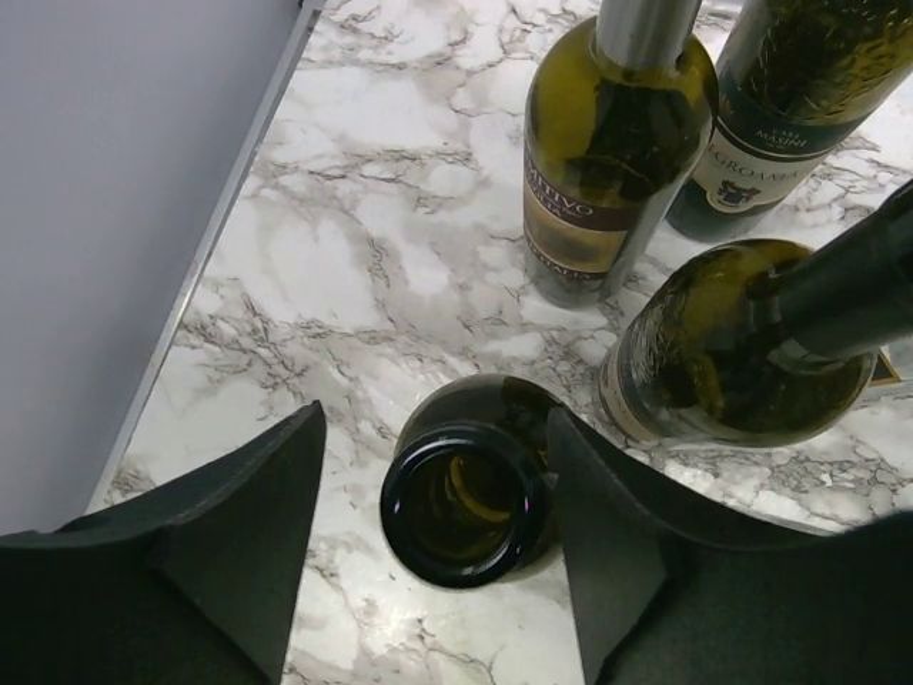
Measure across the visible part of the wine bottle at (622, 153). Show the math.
Actual size ≈ 6.7 cm
Edge pixels: (525, 153), (699, 153)
Size in the image = 699 − 525 = 174 px
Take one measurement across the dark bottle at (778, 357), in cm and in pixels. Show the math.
Actual size ≈ 6.9 cm
Edge pixels: (739, 241), (806, 438)
Size in the image = √((806 − 739)² + (438 − 241)²) = 208 px
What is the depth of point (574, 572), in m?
0.117
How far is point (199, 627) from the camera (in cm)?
7.8
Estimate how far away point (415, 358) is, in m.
0.398
